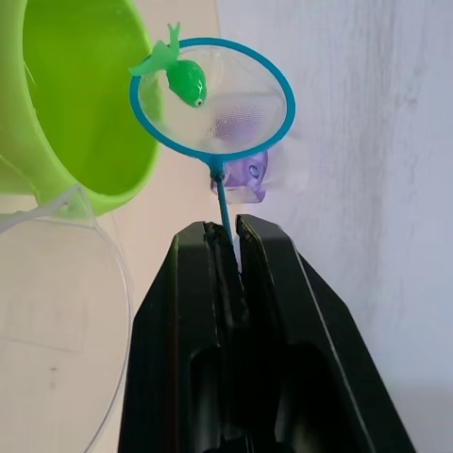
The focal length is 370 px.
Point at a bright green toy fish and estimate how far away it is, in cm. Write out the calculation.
Location: (185, 75)
Edge pixels: (153, 47), (206, 93)
Span in the image = sqrt((206 - 153)**2 + (93 - 47)**2) = 70 px
Real span ~ 3.3 cm
Depth = focal length * real span / span in the image = 370 * 3.3 / 70 = 17.4 cm
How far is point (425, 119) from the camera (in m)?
0.585
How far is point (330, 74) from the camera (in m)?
0.605
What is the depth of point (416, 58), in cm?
55.5
